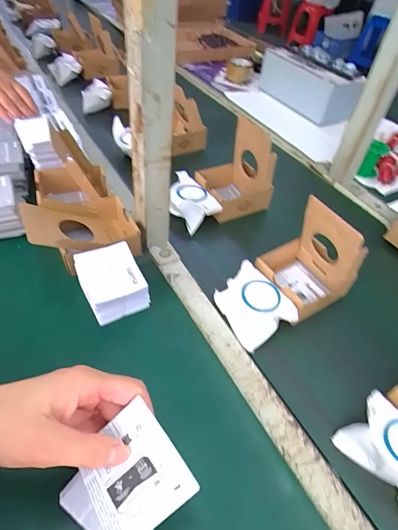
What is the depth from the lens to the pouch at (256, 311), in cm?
47.3
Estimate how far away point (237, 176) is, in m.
0.580
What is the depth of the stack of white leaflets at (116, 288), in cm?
46.0
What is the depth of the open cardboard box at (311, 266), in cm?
47.5
